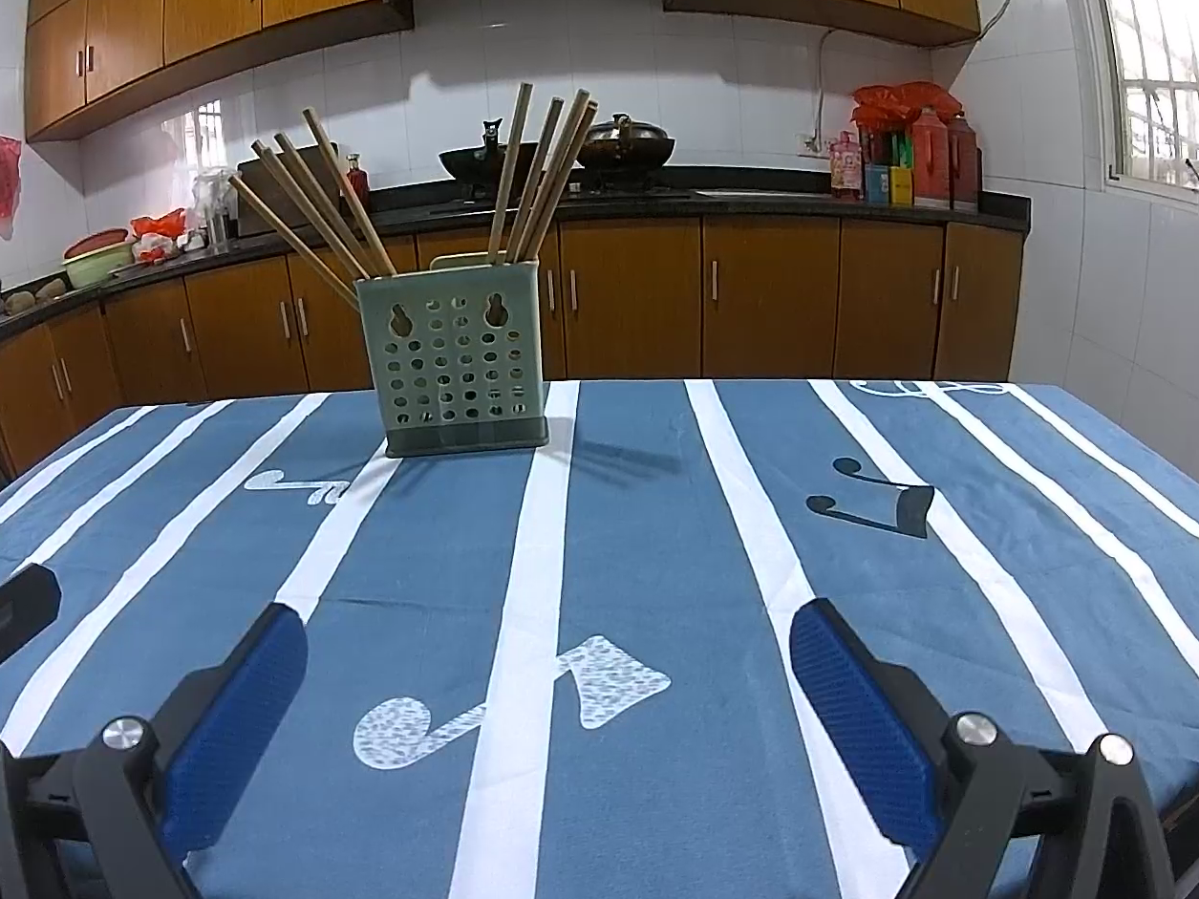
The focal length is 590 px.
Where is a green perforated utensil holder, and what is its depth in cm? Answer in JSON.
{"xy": [454, 333], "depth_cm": 41.1}
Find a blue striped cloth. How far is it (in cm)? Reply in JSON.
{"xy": [549, 760], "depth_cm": 20.1}
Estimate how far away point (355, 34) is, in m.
1.600
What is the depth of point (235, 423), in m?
0.544
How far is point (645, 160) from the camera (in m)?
1.564
